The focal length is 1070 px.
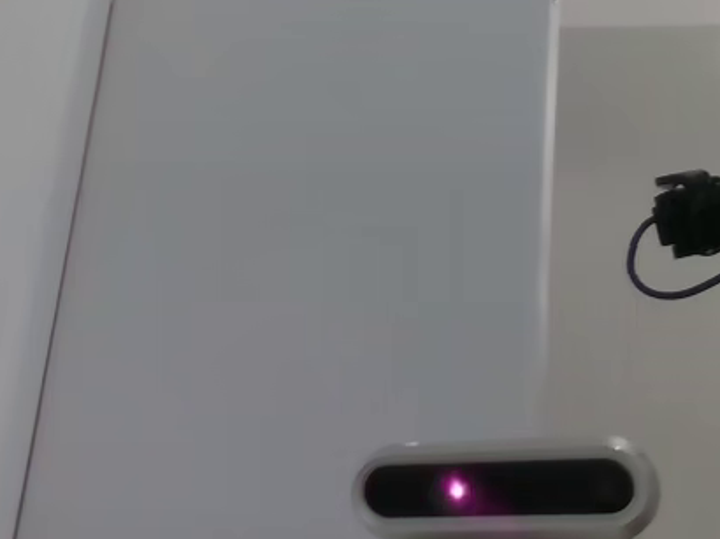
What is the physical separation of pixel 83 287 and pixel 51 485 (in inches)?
6.08

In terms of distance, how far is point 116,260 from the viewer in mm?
833

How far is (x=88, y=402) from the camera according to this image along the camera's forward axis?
2.622 feet

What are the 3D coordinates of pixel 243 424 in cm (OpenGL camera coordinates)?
(-8.6, -11.4, -78.1)

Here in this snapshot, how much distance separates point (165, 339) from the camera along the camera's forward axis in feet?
2.65

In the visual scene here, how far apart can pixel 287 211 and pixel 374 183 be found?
7.1 centimetres

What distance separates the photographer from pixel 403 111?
0.84 m

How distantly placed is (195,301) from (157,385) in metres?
0.07

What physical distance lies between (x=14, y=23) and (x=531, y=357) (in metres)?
0.44

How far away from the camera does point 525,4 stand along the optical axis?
858mm

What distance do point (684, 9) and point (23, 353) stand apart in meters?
1.23

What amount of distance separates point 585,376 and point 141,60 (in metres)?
0.77

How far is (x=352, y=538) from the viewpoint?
74.8cm

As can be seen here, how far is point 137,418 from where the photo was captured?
791 mm

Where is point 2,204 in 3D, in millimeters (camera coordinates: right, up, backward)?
(-254, 46, -749)

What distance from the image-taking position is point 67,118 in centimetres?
84.1

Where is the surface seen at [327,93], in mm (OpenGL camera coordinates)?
(-26, 140, -854)

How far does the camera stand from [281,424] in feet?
2.55
